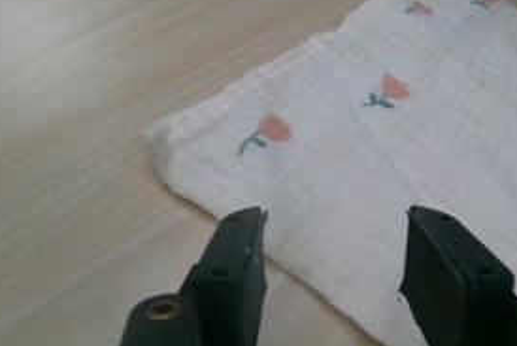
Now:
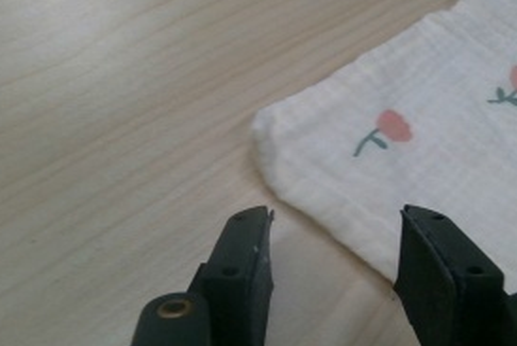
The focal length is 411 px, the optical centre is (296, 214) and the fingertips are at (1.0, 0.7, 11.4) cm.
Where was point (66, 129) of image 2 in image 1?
out of view
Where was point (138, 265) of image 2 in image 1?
[49, 252]
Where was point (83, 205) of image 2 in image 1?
[3, 205]
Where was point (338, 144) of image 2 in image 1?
[226, 146]
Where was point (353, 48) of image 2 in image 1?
[246, 66]
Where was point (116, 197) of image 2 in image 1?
[31, 198]
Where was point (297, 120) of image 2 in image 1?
[190, 128]
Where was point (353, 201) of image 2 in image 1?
[235, 190]
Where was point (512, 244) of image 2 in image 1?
[370, 219]
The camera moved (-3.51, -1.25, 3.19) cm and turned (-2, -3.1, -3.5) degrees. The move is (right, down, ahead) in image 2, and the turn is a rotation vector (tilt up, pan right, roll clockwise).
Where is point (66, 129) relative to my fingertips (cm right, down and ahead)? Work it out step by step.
Match in image 1: out of view, so can't triangulate
Depth ≈ 13.5 cm
Right of the camera = (x − centre x) × depth ÷ focal length = (66 − 296) × 13.5 ÷ 411 = -7.6 cm
Down from the camera = (y − centre y) × depth ÷ focal length = (129 − 214) × 13.5 ÷ 411 = -2.8 cm
From the fingertips = (right, down, depth) − fingertips = (-7.6, -2.8, 13.5) − (1.0, 0.7, 11.4) = (-8.6, -3.5, 2.1) cm
Between the fingers? no
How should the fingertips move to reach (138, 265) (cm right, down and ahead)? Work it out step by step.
Match in image 1: (49, 252)
Lens distortion: small
With the camera's turn undone = (49, 252) rotated by (2, 3.1, 3.5) degrees = (77, 223)
Shift in x = 77 − 138 = -61 px
Pixels from centre = 77 − 296 = -219 px
Depth = (focal length × move right − pixels from centre × move ahead) ÷ shift = (411 × (-3.51) − (-219) × 3.19) ÷ (-61) = (-1442.61 − (-698.61)) ÷ (-61) = -744 ÷ (-61) = 12.2 cm
Right of the camera = (x − centre x) × depth ÷ focal length = (138 − 296) × 12.2 ÷ 411 = -4.7 cm
Down from the camera = (y − centre y) × depth ÷ focal length = (265 − 214) × 12.2 ÷ 411 = 1.5 cm
From the fingertips = (right, down, depth) − fingertips = (-4.7, 1.5, 12.2) − (1.0, 0.7, 11.4) = (-5.7, 0.8, 0.8) cm
Between the fingers? no
